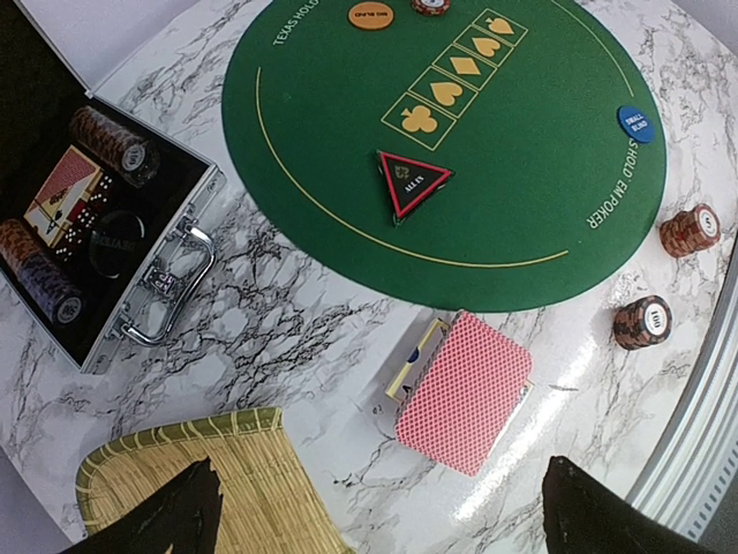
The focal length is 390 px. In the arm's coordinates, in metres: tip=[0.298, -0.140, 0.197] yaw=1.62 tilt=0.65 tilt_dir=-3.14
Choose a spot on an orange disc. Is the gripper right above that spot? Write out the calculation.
Orange disc: at (370, 16)
Going straight down, the gripper lands at: (372, 412)
Gap right in the picture ≈ 0.003 m
Gap up in the picture ≈ 0.394 m
Picture right, in the arm's axes = (cos(yaw), sin(yaw)) = (cos(1.62), sin(1.62)) = (-0.049, 0.999)
Picture up, in the arm's axes = (-sin(yaw), cos(yaw)) = (-0.999, -0.049)
Move = gap right × picture right + gap up × picture up = 0.003 × (-0.049, 0.999) + 0.394 × (-0.999, -0.049) = (-0.394, -0.016) m
Target = tip + move = (0.298, -0.140) + (-0.394, -0.016) = (-0.096, -0.156) m
Distance to move = √((-0.394)² + (-0.016)²) = 0.394 m
Lined up (within 0.02 m)? 0.394 ≥ 0.02, so no
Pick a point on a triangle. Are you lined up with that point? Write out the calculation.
Triangle: at (413, 179)
Going straight down, the gripper lands at: (372, 412)
Gap right in the picture ≈ 0.036 m
Gap up in the picture ≈ 0.179 m
Picture right, in the arm's axes = (cos(yaw), sin(yaw)) = (cos(1.62), sin(1.62)) = (-0.049, 0.999)
Picture up, in the arm's axes = (-sin(yaw), cos(yaw)) = (-0.999, -0.049)
Move = gap right × picture right + gap up × picture up = 0.036 × (-0.049, 0.999) + 0.179 × (-0.999, -0.049) = (-0.181, 0.027) m
Target = tip + move = (0.298, -0.140) + (-0.181, 0.027) = (0.117, -0.113) m
Distance to move = √((-0.181)² + 0.027²) = 0.183 m
Lined up (within 0.02 m)? 0.183 ≥ 0.02, so no
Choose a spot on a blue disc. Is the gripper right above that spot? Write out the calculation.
Blue disc: at (637, 126)
Going straight down, the gripper lands at: (372, 412)
Gap right in the picture ≈ 0.290 m
Gap up in the picture ≈ 0.267 m
Picture right, in the arm's axes = (cos(yaw), sin(yaw)) = (cos(1.62), sin(1.62)) = (-0.049, 0.999)
Picture up, in the arm's axes = (-sin(yaw), cos(yaw)) = (-0.999, -0.049)
Move = gap right × picture right + gap up × picture up = 0.290 × (-0.049, 0.999) + 0.267 × (-0.999, -0.049) = (-0.281, 0.277) m
Target = tip + move = (0.298, -0.140) + (-0.281, 0.277) = (0.017, 0.137) m
Distance to move = √((-0.281)² + 0.277²) = 0.395 m
Lined up (within 0.02 m)? 0.395 ≥ 0.02, so no
